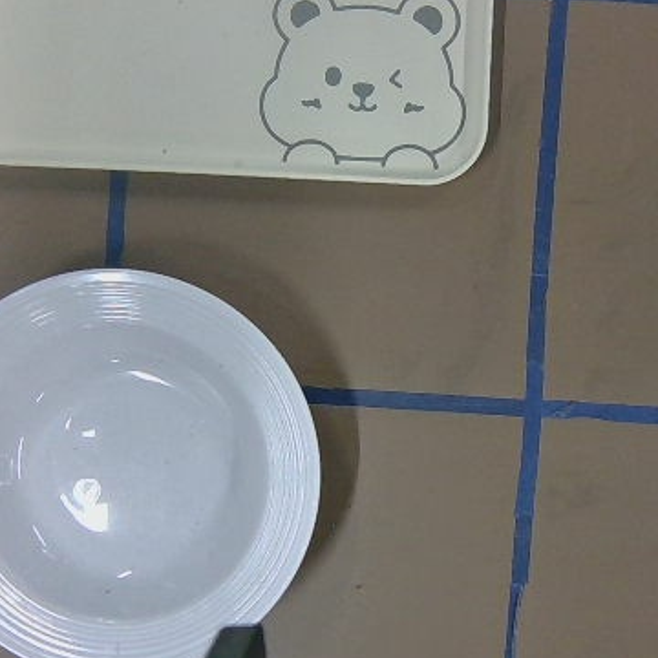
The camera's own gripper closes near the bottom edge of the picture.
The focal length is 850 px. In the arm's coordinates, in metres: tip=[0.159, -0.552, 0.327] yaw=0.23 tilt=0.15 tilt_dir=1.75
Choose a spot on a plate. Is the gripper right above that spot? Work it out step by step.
Plate: at (114, 470)
Going straight down, the gripper lands at: (477, 453)
Offset right in the picture ~ -0.206 m
Offset up in the picture ~ -0.004 m
Picture right, in the arm's axes = (cos(yaw), sin(yaw)) = (cos(0.23), sin(0.23)) = (0.974, 0.228)
Picture up, in the arm's axes = (-sin(yaw), cos(yaw)) = (-0.228, 0.974)
Move = offset right * picture right + offset up * picture up = -0.206 * (0.974, 0.228) + (-0.004) * (-0.228, 0.974) = (-0.200, -0.051) m
Target = tip + move = (0.159, -0.552) + (-0.200, -0.051) = (-0.041, -0.603) m
Length of the move = sqrt((-0.200)**2 + (-0.051)**2) = 0.206 m
Lined up (within 0.02 m)? 0.206 >= 0.02, so no
